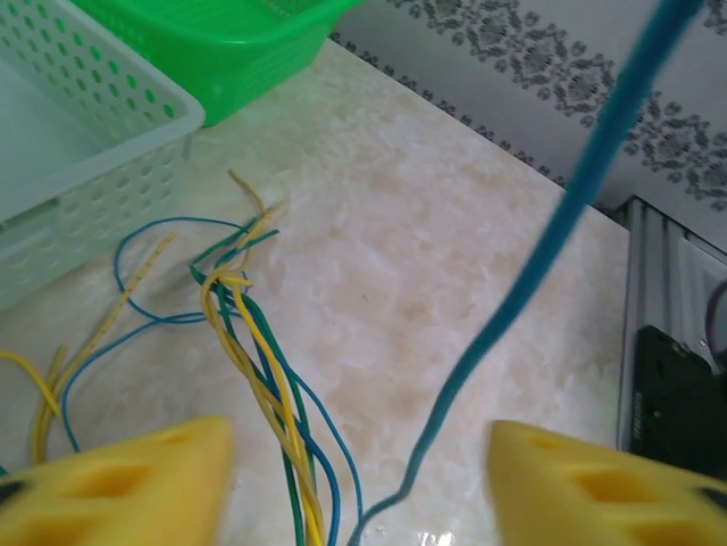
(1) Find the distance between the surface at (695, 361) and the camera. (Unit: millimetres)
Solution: about 389 mm
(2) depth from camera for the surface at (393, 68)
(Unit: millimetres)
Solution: about 573 mm
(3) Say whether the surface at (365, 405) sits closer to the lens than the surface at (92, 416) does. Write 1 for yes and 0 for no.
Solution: 0
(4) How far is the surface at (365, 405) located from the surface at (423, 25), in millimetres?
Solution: about 459 mm
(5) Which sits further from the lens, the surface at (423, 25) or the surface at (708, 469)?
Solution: the surface at (423, 25)
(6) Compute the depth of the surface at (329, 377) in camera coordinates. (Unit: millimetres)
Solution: about 272 mm
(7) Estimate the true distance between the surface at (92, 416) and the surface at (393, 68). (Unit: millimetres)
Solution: about 521 mm
